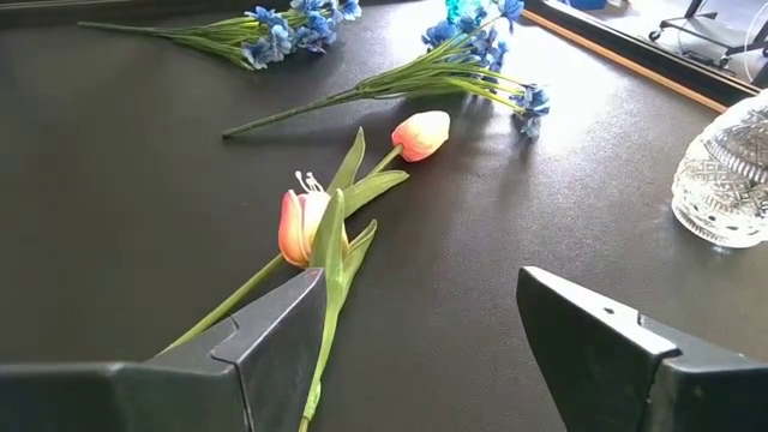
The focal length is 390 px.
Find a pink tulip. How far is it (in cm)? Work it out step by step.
Position in the image: (420, 133)
Edges: (412, 117), (436, 150)
Apparent size = sqrt((436 - 412)**2 + (150 - 117)**2) = 41 px
Physical size ~ 3.1 cm
Distance = focal length * physical size / apparent size = 390 * 3.1 / 41 = 29.5 cm
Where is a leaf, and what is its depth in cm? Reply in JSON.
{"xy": [355, 150], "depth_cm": 28.3}
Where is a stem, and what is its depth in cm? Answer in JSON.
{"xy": [249, 286], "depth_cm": 21.9}
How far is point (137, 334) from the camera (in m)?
0.199
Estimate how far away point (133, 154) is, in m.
0.303
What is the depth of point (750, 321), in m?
0.221
